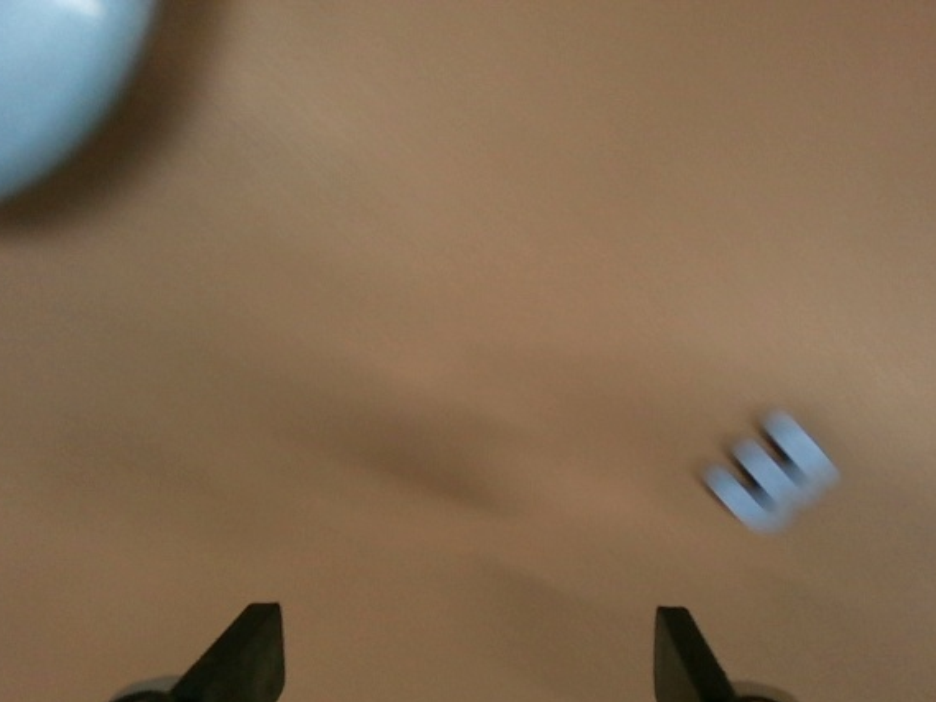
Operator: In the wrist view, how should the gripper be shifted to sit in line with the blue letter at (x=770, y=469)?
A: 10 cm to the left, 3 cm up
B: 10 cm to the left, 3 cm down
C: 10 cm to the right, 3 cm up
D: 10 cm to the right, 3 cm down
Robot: C
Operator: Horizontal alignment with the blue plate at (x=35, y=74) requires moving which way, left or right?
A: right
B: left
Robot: B
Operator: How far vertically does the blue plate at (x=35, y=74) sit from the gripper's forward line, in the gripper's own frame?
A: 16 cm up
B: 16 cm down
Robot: A
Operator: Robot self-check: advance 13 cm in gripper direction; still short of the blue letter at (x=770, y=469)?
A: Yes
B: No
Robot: B
